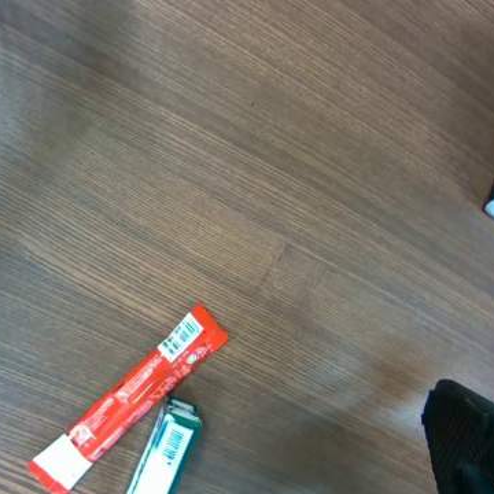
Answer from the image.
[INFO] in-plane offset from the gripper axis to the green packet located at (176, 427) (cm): 2 left and 15 down
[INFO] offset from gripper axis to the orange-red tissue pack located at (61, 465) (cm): 10 left and 19 down
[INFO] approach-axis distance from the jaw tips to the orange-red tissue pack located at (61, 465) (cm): 13
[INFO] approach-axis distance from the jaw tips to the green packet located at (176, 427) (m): 0.13
